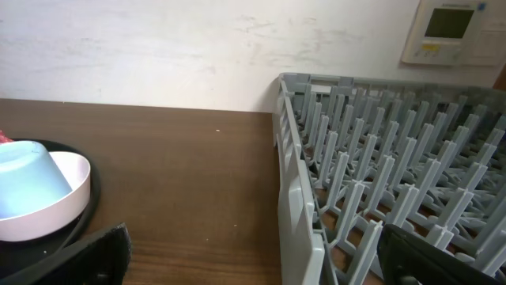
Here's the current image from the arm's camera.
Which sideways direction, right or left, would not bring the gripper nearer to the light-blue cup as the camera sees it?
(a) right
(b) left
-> (a)
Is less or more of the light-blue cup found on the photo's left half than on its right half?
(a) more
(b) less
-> (a)
